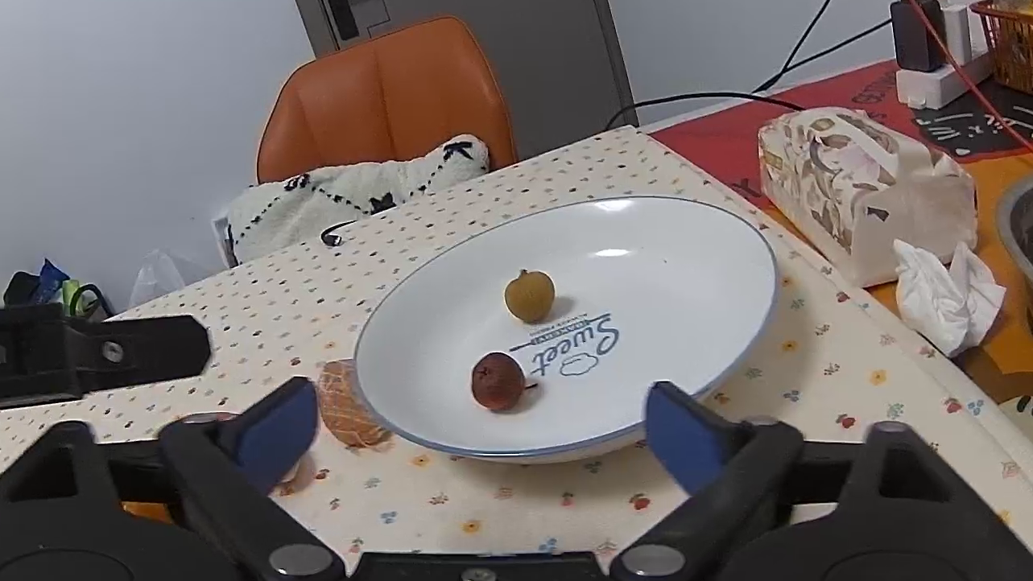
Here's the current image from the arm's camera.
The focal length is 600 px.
what depth is the yellow-brown longan at
=> 0.315 metres
I'm about to grab the yellow-brown longan. How wide is it?
=> 0.027 metres
What's the as-the-crow-flies distance from the dark red fruit at (498,381) to the white plate at (703,260)?
=> 0.123 metres
checking depth order, the white plate or the patterned tissue box nearer the camera?
=> The patterned tissue box
